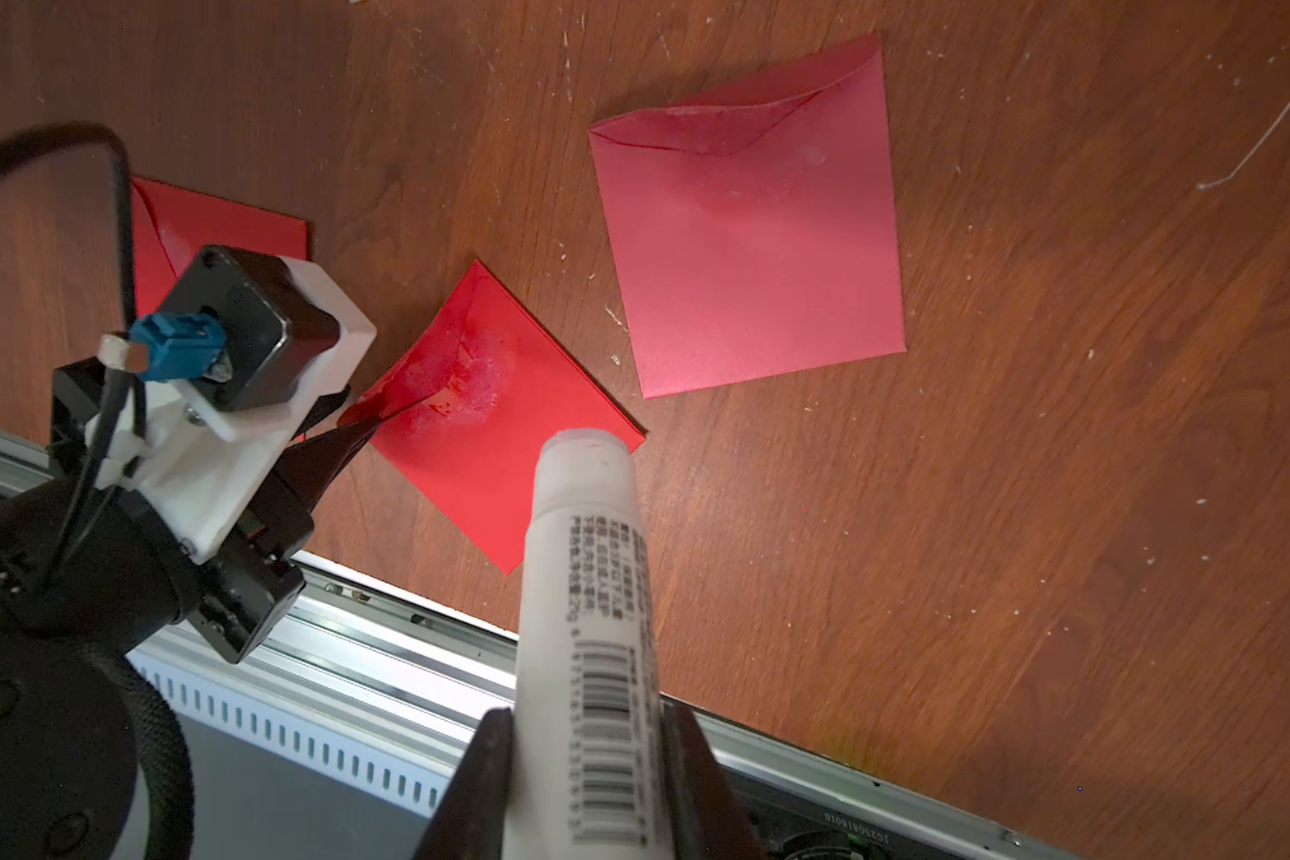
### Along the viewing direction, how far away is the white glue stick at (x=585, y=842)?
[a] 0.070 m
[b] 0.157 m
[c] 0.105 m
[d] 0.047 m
a

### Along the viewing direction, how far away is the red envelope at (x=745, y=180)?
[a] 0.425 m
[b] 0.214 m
b

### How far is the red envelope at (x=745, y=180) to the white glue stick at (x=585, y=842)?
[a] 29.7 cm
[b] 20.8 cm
b

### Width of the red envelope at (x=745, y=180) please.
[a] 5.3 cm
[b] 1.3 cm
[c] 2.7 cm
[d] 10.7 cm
d

